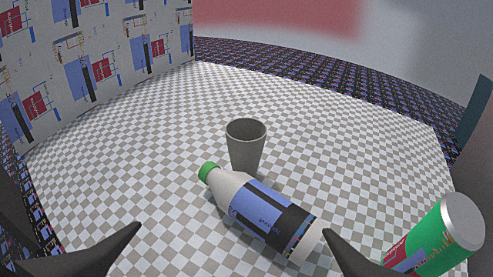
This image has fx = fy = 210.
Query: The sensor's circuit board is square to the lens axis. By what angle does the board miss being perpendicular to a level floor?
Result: Approx. 38°.
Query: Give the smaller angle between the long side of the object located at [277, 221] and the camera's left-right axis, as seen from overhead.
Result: Approx. 41°.
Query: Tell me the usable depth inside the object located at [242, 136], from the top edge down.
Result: Approx. 78 millimetres.
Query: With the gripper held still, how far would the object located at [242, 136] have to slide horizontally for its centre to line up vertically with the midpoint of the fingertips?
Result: Approx. 162 millimetres.
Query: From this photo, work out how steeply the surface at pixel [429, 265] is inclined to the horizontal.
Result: Approx. 90°.
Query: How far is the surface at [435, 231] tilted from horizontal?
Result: Approx. 90°.
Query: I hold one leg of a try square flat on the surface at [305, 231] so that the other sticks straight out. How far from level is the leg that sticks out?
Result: Approx. 75°.
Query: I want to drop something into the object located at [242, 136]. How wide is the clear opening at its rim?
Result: Approx. 50 millimetres.
